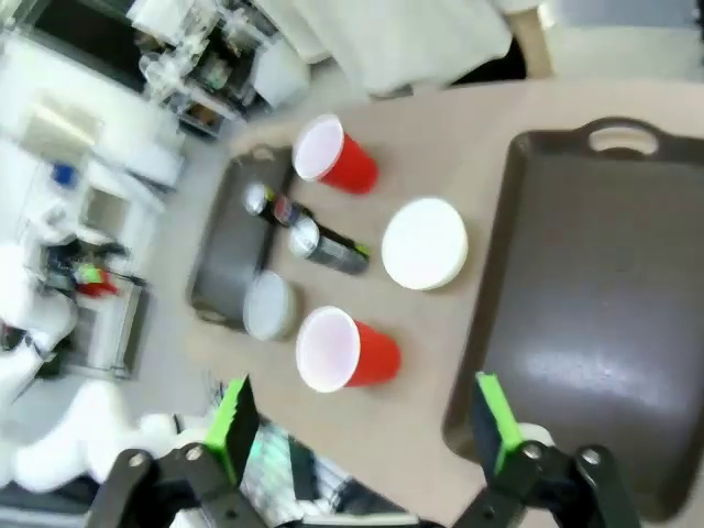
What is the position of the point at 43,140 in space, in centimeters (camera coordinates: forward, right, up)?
(255.3, -271.7, 114.7)

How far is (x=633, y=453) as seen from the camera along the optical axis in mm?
293

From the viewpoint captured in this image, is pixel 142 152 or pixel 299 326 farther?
pixel 142 152

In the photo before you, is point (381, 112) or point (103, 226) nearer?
point (381, 112)

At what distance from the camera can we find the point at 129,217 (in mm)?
3310

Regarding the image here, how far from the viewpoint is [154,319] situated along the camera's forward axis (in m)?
3.28

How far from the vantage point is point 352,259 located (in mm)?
560

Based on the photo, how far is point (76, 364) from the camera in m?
3.27

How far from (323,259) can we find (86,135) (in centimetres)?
350.1

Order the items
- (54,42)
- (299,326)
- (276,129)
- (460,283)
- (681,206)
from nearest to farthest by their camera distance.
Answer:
(681,206)
(460,283)
(299,326)
(276,129)
(54,42)

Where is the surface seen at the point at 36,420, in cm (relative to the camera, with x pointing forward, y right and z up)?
(297.7, -333.0, -153.5)

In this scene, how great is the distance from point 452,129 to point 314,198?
0.943ft

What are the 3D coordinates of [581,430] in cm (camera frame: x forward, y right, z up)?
(33.6, 22.4, -15.8)

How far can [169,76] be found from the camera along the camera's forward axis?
6.894 feet

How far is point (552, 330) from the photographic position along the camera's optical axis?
1.268 feet

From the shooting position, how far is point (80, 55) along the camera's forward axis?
8.418ft

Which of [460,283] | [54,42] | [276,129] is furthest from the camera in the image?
[54,42]

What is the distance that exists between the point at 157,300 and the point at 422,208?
3.41m

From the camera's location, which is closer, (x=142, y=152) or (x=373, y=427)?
(x=373, y=427)

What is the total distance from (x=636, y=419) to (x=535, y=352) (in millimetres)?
134

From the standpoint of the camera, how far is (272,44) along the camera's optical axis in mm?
2281

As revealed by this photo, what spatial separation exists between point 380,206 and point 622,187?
349 millimetres

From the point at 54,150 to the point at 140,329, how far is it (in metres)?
1.90
